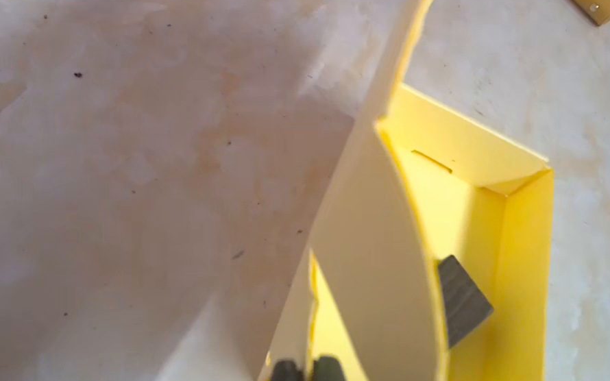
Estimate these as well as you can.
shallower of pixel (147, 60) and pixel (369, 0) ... pixel (147, 60)
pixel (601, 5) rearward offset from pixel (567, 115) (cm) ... 5.9
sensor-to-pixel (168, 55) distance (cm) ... 26.3
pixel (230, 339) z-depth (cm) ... 21.5
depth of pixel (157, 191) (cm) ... 23.0
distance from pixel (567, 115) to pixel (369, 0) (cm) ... 17.4
